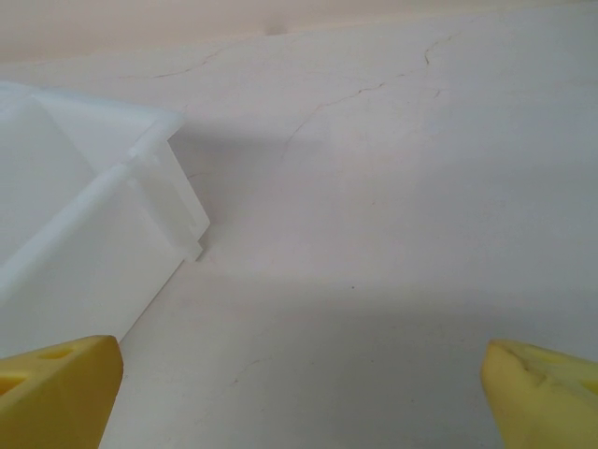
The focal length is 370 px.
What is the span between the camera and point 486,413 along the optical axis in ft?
0.46

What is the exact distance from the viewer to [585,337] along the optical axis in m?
0.15

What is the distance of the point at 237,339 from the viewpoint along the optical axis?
0.18 meters

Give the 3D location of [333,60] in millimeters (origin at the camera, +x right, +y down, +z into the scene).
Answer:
(33, -151, 336)

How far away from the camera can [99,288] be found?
0.17 meters

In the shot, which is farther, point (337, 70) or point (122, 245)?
point (337, 70)

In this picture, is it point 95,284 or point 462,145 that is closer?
point 95,284

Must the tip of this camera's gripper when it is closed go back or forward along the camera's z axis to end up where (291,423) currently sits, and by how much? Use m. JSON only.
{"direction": "forward", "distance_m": 0.057}

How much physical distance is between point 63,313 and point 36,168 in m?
0.12

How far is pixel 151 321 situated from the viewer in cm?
19.4

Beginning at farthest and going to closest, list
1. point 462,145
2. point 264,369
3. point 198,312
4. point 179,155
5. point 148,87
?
point 148,87 → point 179,155 → point 462,145 → point 198,312 → point 264,369

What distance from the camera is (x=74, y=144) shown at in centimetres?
23.6

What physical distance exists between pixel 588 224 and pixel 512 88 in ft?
0.42

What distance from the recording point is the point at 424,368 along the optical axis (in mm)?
156

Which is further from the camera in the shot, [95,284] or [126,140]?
[126,140]

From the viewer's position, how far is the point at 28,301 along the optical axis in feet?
0.47

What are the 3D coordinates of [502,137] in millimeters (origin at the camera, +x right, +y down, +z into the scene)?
(133, -57, 237)

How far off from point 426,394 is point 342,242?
0.282 feet

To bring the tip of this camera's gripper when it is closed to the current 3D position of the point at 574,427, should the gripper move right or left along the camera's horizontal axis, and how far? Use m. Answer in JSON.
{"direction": "right", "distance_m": 0.048}

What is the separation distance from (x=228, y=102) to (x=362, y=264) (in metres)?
0.20

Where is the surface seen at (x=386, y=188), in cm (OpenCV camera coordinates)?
(5.5, -2.2, 22.5)

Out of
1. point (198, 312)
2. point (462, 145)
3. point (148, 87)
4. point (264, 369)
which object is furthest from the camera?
point (148, 87)

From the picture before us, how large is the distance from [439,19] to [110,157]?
1.066 feet

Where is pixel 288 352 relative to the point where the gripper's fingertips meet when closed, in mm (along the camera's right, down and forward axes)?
(-6, 26, 77)

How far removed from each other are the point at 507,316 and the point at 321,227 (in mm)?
103

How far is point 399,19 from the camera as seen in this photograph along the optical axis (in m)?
0.37

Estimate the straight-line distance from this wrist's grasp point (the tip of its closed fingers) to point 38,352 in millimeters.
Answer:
61
